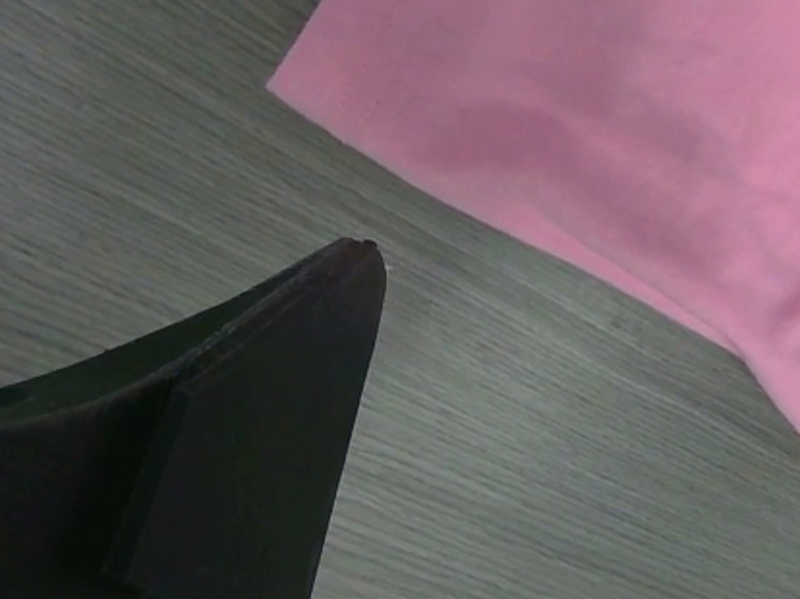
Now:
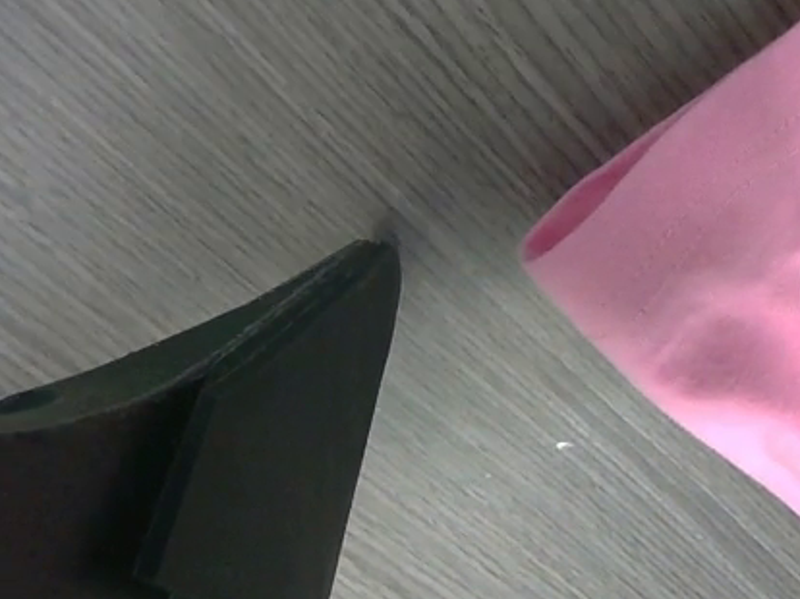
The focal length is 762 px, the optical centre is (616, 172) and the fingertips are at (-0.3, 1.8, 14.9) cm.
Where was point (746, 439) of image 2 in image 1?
[508, 199]
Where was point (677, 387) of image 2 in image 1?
[430, 165]
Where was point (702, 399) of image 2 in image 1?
[456, 171]
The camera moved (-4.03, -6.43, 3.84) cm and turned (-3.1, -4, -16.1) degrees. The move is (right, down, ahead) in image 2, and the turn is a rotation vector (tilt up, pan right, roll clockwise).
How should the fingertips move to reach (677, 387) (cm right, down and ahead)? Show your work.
In image 1: (430, 165)
Lens distortion: small
With the camera's turn undone = (430, 165) rotated by (3.1, 4, 16.1) degrees = (499, 81)
Parallax in y = 81 - 387 = -306 px
Pixels from centre = 81 - 172 = -91 px
Depth = (focal length * move down - pixels from centre * move ahead) / parallax = (762 * (-6.43) - (-91) * 3.84) / (-306) = (-4899.66 - (-349.44)) / (-306) = -4550.22 / (-306) = 14.9 cm
Right of the camera = (x - centre x) * depth / focal length = (677 - 616) * 14.9 / 762 = 1.2 cm
Down from the camera = (y - centre y) * depth / focal length = (387 - 172) * 14.9 / 762 = 4.2 cm
From the fingertips = (right, down, depth) - fingertips = (1.2, 4.2, 14.9) - (-0.3, 1.8, 14.9) = (1.5, 2.4, 0.0) cm
Is that point where the fingertips would close? maybe
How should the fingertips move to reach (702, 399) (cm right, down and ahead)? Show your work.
In image 1: (456, 171)
Lens distortion: small
With the camera's turn undone = (456, 171) rotated by (3.1, 4, 16.1) degrees = (522, 94)
Parallax in y = 94 - 399 = -305 px
Pixels from centre = 94 - 172 = -78 px
Depth = (focal length * move down - pixels from centre * move ahead) / parallax = (762 * (-6.43) - (-78) * 3.84) / (-305) = (-4899.66 - (-299.52)) / (-305) = -4600.14 / (-305) = 15.1 cm
Right of the camera = (x - centre x) * depth / focal length = (702 - 616) * 15.1 / 762 = 1.7 cm
Down from the camera = (y - centre y) * depth / focal length = (399 - 172) * 15.1 / 762 = 4.5 cm
From the fingertips = (right, down, depth) - fingertips = (1.7, 4.5, 15.1) - (-0.3, 1.8, 14.9) = (2.0, 2.7, 0.2) cm
Is that point where the fingertips would close? no
